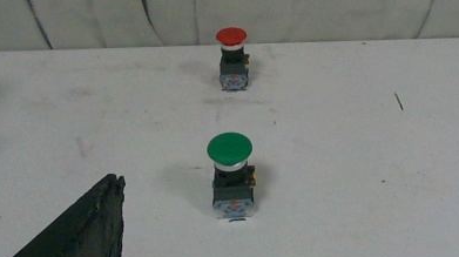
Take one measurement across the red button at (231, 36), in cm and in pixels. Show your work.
Actual span ≈ 3.6 cm
Endpoints: (216, 36), (245, 36)
Span in pixels = 245 − 216 = 29 px
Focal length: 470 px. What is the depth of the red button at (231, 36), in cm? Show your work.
Distance from the camera = focal length × actual span / span in pixels = 470 × 3.6 / 29 = 58.3 cm
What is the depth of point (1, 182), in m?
0.483
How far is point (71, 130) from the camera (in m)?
0.552
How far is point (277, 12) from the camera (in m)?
0.682
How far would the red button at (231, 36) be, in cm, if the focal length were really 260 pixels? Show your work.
Distance from the camera = focal length × actual span / span in pixels = 260 × 3.6 / 29 = 32.3 cm
